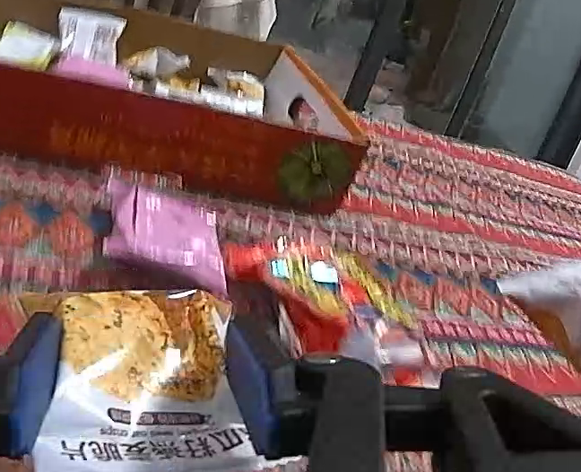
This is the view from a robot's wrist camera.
red cardboard box pixel = x=151, y=129
Euclidean distance the surface at x=425, y=307 to the surface at x=506, y=181 (cm) = 39.3
measured distance the surface at x=307, y=110 to the surface at x=569, y=4 (cm) = 233.8
the pink packet @ x=160, y=232 → the surface at x=45, y=184 length (cm) = 10.4
